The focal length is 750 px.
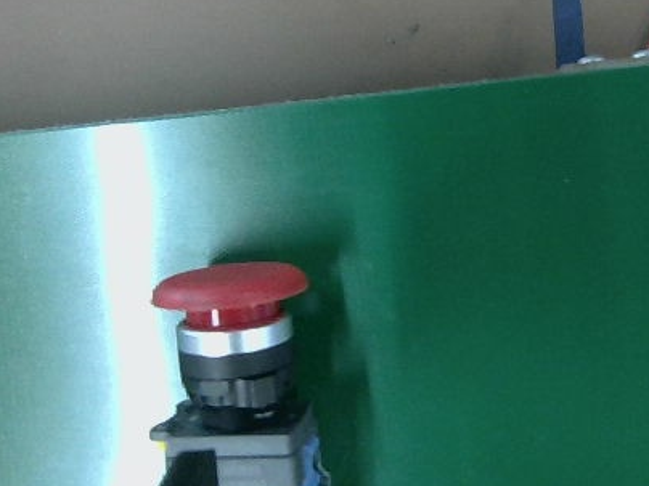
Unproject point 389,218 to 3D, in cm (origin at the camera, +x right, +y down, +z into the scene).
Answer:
(1.8, -0.7, 20.5)

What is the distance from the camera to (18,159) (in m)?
0.222

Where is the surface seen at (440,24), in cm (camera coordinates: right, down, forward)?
(4.2, -8.0, 26.6)

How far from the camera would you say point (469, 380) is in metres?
0.206

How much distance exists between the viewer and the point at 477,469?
207 millimetres

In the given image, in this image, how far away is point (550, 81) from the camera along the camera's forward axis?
0.192m

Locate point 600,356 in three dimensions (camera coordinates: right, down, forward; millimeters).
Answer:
(74, 31, 199)

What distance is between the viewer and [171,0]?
0.283m

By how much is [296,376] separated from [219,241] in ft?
0.143

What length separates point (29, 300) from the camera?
227 mm

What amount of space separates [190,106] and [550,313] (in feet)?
0.515

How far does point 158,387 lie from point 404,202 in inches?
3.49

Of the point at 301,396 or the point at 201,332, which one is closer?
the point at 201,332

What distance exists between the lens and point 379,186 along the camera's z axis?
20.5cm

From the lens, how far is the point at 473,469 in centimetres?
20.7

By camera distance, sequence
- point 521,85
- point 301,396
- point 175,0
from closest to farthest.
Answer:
1. point 521,85
2. point 301,396
3. point 175,0

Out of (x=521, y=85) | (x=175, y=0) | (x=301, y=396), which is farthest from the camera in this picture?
(x=175, y=0)

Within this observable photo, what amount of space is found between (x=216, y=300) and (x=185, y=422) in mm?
35

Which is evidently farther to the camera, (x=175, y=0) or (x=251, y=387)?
(x=175, y=0)

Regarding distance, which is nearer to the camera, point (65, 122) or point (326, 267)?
point (326, 267)

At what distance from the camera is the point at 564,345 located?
0.200 meters

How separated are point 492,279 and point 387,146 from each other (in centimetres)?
4.6

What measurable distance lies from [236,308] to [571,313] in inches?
3.51
